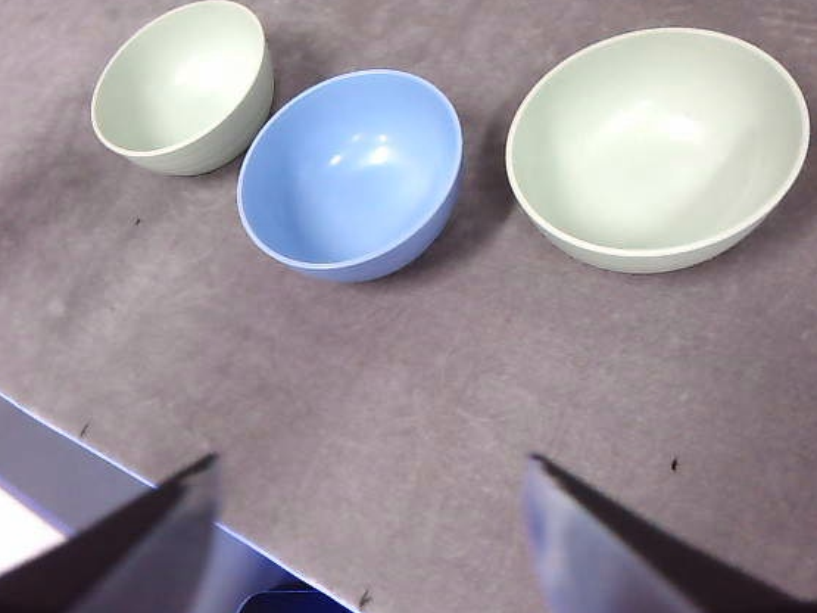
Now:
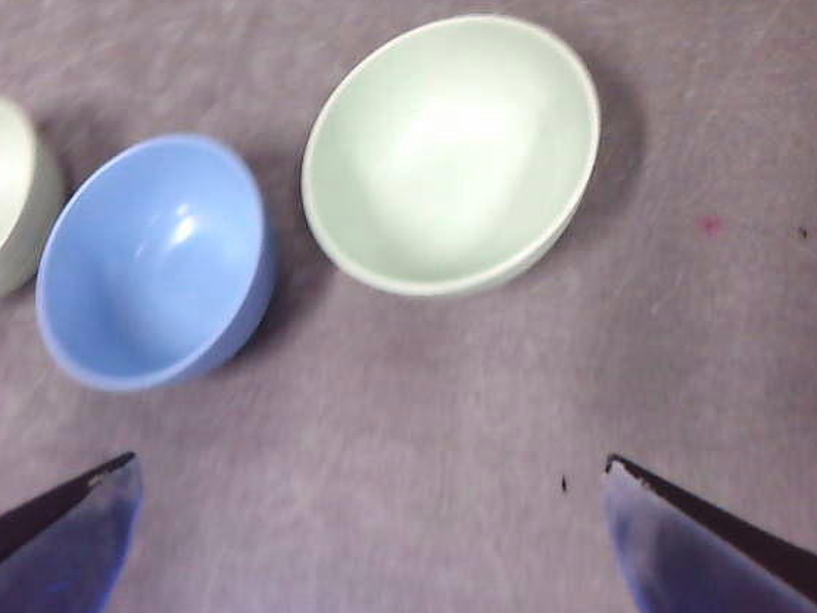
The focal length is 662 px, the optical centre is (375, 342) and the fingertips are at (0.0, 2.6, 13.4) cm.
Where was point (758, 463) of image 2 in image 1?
out of view
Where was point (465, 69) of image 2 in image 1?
[682, 78]
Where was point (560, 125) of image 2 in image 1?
[762, 147]
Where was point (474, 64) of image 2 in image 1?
[693, 75]
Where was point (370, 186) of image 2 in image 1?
[560, 158]
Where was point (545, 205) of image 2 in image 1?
[726, 214]
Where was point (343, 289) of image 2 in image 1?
[504, 245]
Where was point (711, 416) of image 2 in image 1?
out of view
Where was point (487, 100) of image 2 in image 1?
[693, 112]
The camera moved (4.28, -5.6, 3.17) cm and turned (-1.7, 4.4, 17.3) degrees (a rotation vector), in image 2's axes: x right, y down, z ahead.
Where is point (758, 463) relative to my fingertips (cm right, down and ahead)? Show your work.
In image 1: out of view, so can't triangulate
Estimated depth ≈ 27.4 cm
Right of the camera ≈ 15.7 cm
Down from the camera ≈ 5.0 cm
From the fingertips = (right, down, depth) − fingertips = (15.7, 5.0, 27.4) − (0.0, 2.6, 13.4) = (15.7, 2.4, 14.0) cm
Would the fingertips close on that exact spot? no
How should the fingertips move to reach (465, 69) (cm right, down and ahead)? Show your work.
In image 1: (682, 78)
Lens distortion: small
Corrected for the turn = (682, 78) rotated by (1.7, -4.4, -17.3) degrees = (534, -9)
Parallax in y = -9 − 69 = -78 px
Pixels from centre = -9 − 342 = -351 px
Depth = (focal length × move down − pixels from centre × move ahead) / parallax = (662 × (-5.6) − (-351) × 3.17) / (-78) = (-3707.2 − (-1112.67)) / (-78) = -2594.53 / (-78) = 33.3 cm
Right of the camera = (x − centre x) × depth / focal length = (465 − 375) × 33.3 / 662 = 4.5 cm
Down from the camera = (y − centre y) × depth / focal length = (69 − 342) × 33.3 / 662 = -13.7 cm
From the fingertips = (right, down, depth) − fingertips = (4.5, -13.7, 33.3) − (0.0, 2.6, 13.4) = (4.5, -16.3, 19.9) cm
Would the fingertips close on that exact spot? no
